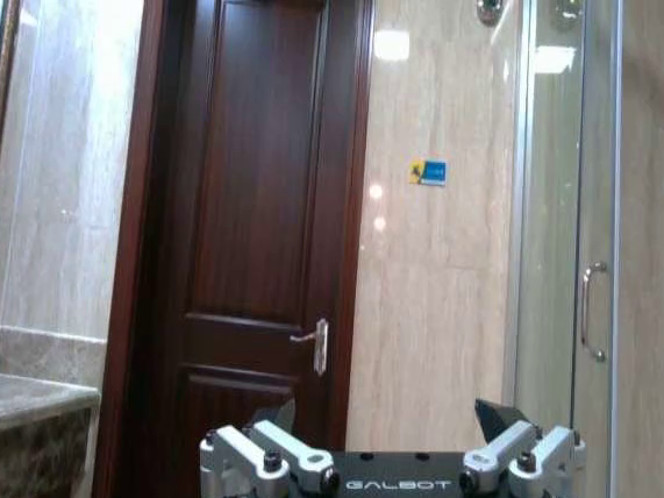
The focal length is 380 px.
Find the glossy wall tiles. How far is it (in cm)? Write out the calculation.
Position in the image: (392, 48)
Edges: (363, 219), (508, 229)
Size in pixels = √((508 - 363)² + (229 - 219)²) = 145 px
True size ≈ 46.4 cm
Depth = focal length · true size / size in pixels = 380 · 46.4 / 145 = 121.6 cm
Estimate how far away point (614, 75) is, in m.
0.80
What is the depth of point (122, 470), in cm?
122.8
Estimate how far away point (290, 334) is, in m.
1.31
